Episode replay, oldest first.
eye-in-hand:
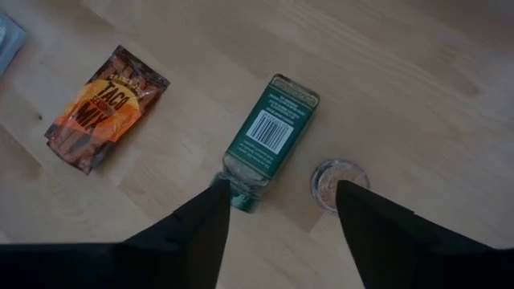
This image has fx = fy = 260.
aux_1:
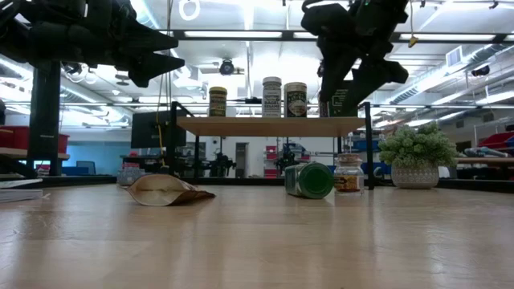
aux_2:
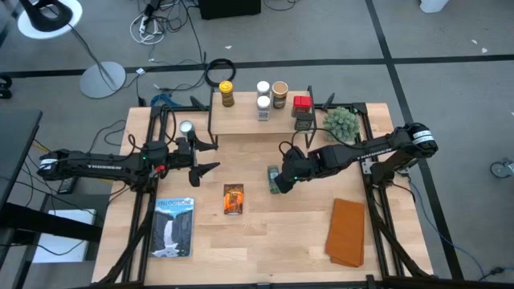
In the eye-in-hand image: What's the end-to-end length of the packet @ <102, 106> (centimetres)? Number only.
12.4
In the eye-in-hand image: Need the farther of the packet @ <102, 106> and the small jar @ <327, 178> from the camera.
packet
